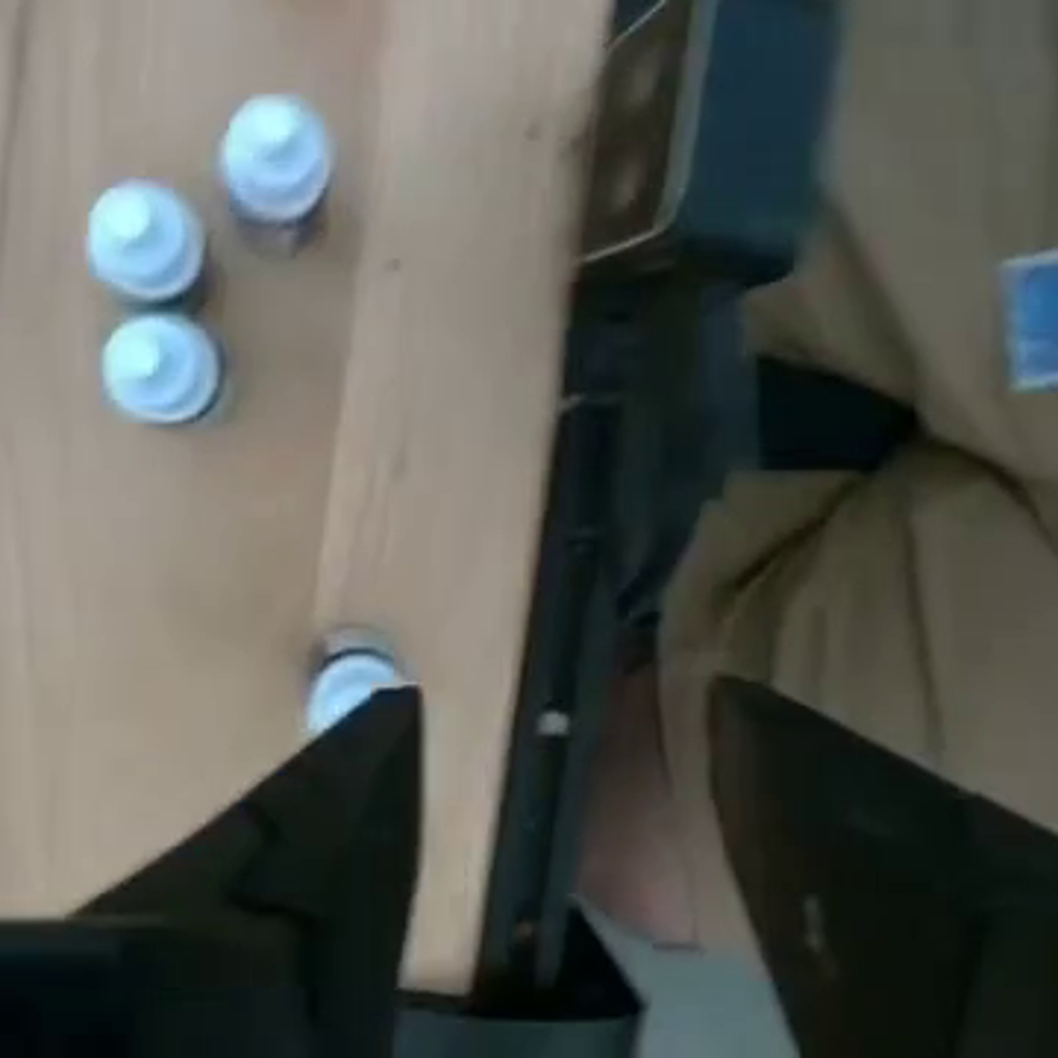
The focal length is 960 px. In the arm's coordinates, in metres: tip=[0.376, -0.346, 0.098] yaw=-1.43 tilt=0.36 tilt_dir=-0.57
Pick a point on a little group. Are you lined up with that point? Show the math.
Little group: pixel (186, 248)
Where the gripper would land: (413, 596)
Gap right in the picture ≈ -0.043 m
Gap up in the picture ≈ 0.063 m
Picture right, in the arm's axes = (cos(yaw), sin(yaw)) = (cos(-1.43), sin(-1.43)) = (0.140, -0.990)
Picture up, in the arm's axes = (-sin(yaw), cos(yaw)) = (0.990, 0.140)
Move = gap right × picture right + gap up × picture up = -0.043 × (0.140, -0.990) + 0.063 × (0.990, 0.140) = (0.056, 0.051) m
New position = tip + move = (0.376, -0.346) + (0.056, 0.051) = (0.432, -0.295) m
Length of the move = √(0.056² + 0.051²) = 0.076 m
Lined up (within 0.02 m)? 0.076 ≥ 0.02, so no
